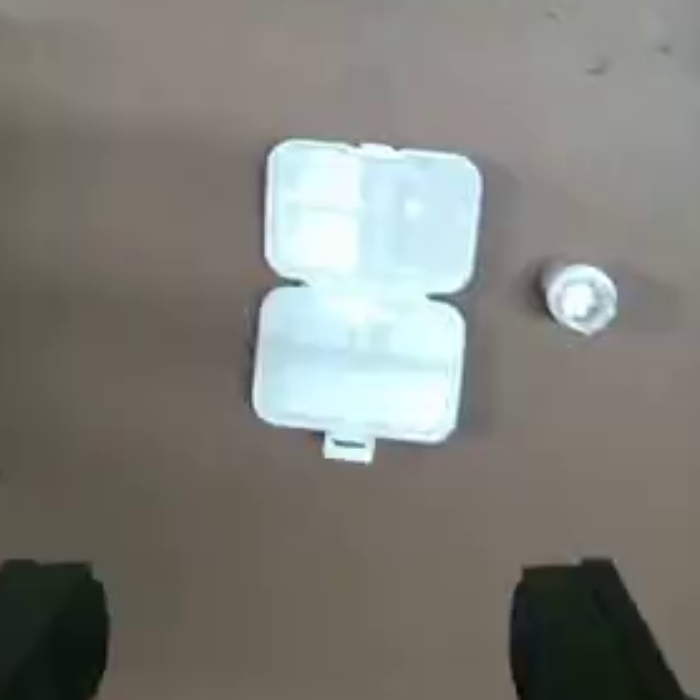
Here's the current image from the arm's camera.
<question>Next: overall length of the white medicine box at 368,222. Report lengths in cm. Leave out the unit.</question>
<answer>16.2</answer>
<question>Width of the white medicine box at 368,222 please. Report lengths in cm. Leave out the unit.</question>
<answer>10.2</answer>
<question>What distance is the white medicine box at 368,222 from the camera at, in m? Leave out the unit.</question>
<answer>0.508</answer>
